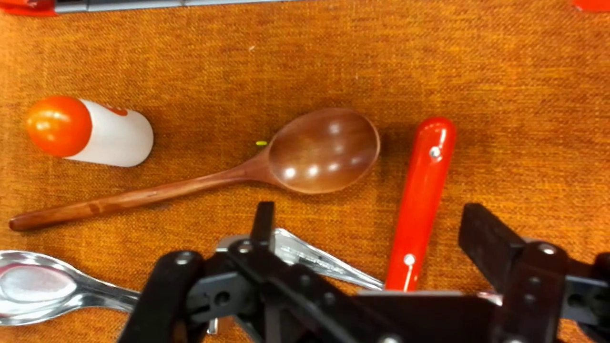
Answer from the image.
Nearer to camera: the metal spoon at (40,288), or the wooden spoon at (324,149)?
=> The wooden spoon
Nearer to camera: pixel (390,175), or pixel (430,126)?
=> Pixel (430,126)
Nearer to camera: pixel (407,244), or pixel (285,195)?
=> Pixel (407,244)
